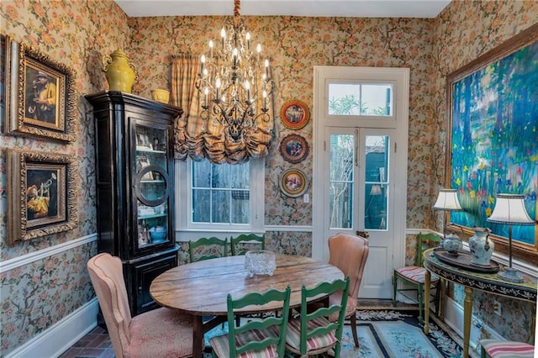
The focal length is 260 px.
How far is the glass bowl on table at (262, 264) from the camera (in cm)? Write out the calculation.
Edge pixels: (244, 263), (276, 263)
Actual span ≈ 24.0 cm
Span in pixels = 276 - 244 = 32 px
Distance from the camera = focal length · actual span / span in pixels = 260 · 24.0 / 32 = 195.0 cm
